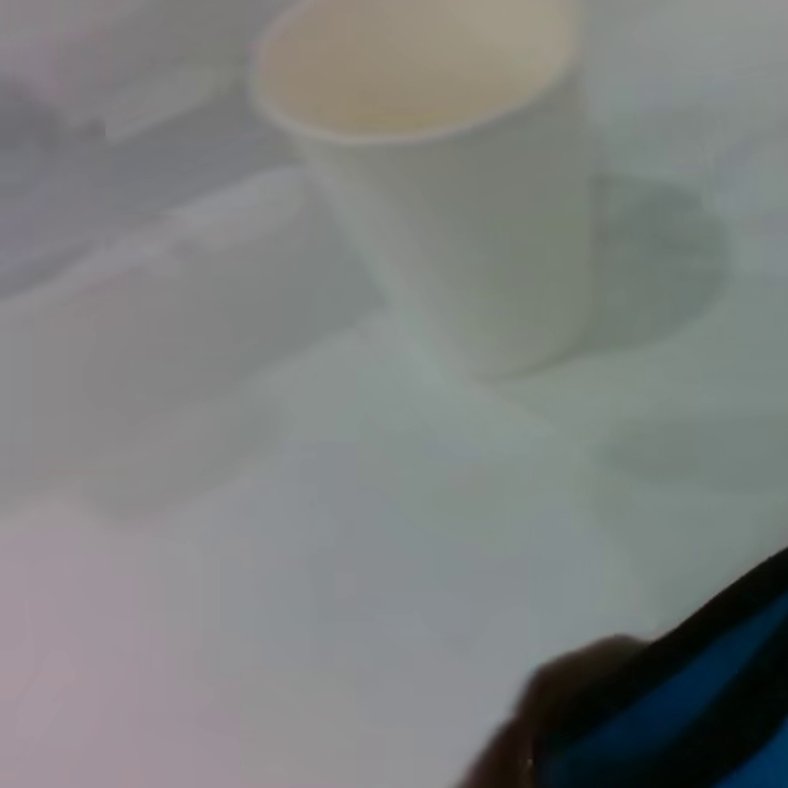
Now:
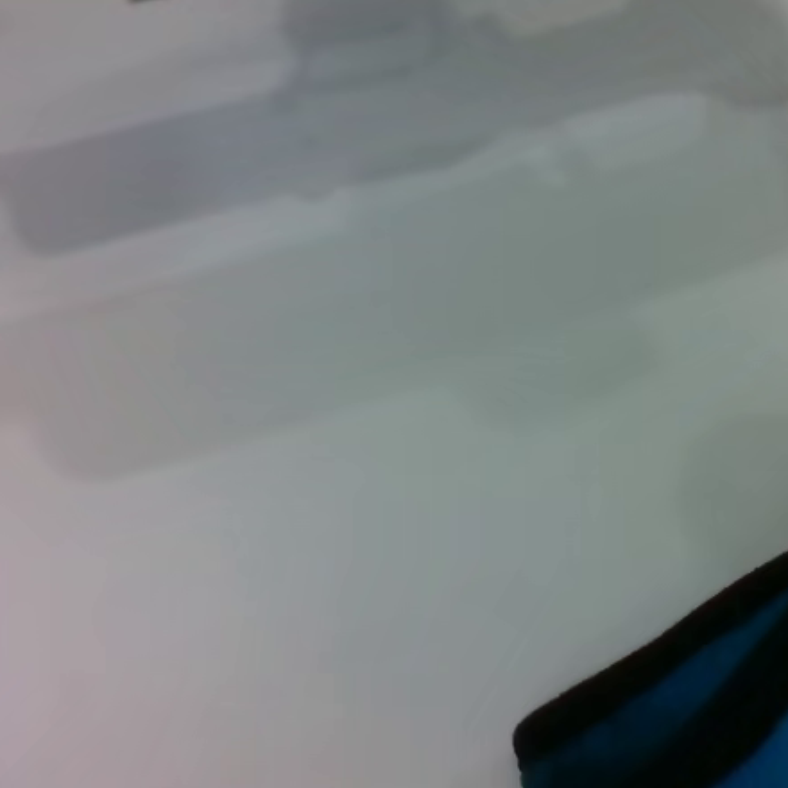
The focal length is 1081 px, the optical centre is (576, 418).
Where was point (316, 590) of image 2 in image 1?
out of view
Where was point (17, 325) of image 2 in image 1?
out of view
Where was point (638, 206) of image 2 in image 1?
[252, 284]
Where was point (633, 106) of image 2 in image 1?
[246, 185]
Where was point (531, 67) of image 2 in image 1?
[146, 161]
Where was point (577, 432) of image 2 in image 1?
[193, 523]
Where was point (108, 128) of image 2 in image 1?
out of view
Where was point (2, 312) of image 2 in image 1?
out of view
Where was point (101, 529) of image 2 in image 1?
out of view
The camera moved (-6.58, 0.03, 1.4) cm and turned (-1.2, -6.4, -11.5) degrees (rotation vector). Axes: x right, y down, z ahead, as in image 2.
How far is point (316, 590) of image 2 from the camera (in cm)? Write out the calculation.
Match in image 1: out of view, so can't triangulate
Estimated depth ≈ 23.9 cm
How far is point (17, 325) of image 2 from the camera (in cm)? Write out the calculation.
Match in image 1: out of view, so can't triangulate
Estimated depth ≈ 30.5 cm
